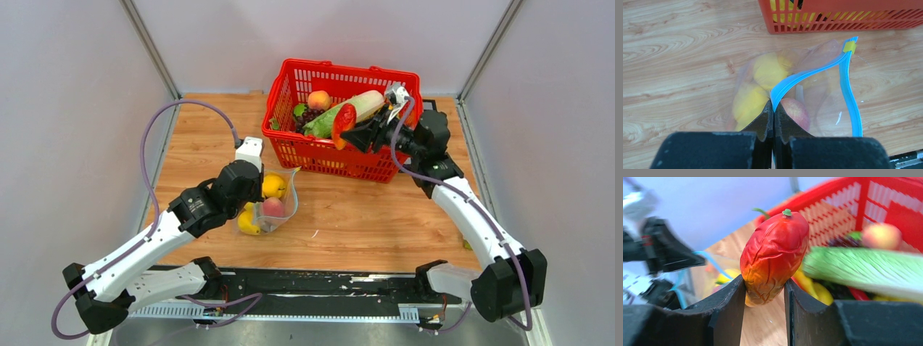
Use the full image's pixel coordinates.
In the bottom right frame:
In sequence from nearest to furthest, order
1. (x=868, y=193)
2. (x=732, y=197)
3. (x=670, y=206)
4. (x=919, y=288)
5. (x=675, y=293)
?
(x=919, y=288)
(x=868, y=193)
(x=675, y=293)
(x=670, y=206)
(x=732, y=197)

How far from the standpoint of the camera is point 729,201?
749 millimetres

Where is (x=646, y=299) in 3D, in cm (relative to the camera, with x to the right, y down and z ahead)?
(-37.8, 11.9, 45.4)

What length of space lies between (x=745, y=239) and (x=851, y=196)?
1.537 feet

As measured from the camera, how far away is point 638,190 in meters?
0.222

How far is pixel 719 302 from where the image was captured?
8.4cm

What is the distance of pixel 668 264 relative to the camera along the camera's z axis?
1.004ft

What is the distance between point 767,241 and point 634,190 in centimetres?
24.7

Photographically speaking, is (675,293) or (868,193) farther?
(675,293)

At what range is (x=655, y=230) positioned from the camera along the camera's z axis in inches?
10.32

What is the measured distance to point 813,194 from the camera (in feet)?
1.199

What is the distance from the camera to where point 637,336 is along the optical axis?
1.42 inches

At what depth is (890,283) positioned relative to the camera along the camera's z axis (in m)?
0.243

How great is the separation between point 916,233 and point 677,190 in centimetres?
79.7

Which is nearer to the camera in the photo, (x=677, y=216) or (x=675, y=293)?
(x=675, y=293)

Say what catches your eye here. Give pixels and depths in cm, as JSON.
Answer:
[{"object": "wrinkled red-orange toy fruit", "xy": [775, 254], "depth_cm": 10.3}]

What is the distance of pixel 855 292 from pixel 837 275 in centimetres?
6.2

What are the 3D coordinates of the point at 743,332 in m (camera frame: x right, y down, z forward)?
(-0.084, 0.217, 0.451)
